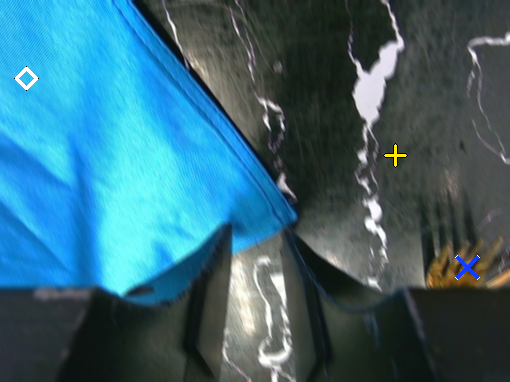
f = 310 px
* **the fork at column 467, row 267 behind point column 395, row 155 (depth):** 20 millimetres
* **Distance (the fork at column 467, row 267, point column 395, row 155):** 67 millimetres
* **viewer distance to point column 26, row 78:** 126 millimetres
